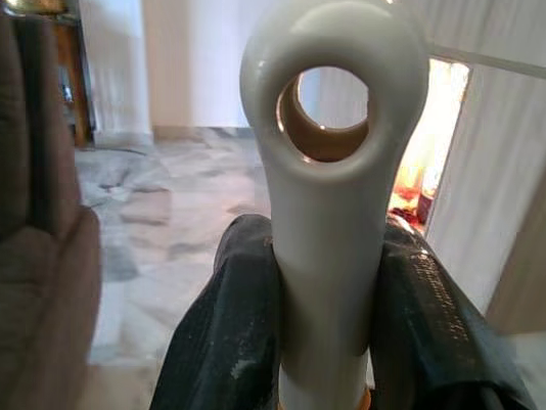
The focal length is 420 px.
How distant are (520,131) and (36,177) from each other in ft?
3.703

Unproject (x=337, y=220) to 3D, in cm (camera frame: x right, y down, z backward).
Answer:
(1.0, 0.2, -6.7)

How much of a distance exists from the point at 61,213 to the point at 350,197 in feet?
2.887

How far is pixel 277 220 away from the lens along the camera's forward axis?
2.87 inches

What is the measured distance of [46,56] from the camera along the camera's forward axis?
83.3 cm

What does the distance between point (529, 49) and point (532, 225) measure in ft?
1.465

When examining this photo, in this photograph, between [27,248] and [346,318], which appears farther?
[27,248]

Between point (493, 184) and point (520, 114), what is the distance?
0.206 metres

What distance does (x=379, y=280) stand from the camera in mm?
78

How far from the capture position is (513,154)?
1.083 metres

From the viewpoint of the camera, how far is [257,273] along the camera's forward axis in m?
0.070

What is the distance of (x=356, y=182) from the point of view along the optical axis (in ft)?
0.214

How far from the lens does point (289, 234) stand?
0.234ft

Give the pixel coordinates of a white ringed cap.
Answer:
(318, 165)

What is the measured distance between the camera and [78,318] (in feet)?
2.717

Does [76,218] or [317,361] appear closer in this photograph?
[317,361]

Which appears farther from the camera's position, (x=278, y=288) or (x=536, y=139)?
(x=536, y=139)

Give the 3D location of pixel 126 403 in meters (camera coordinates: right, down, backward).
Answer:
(-0.341, 0.462, -0.974)
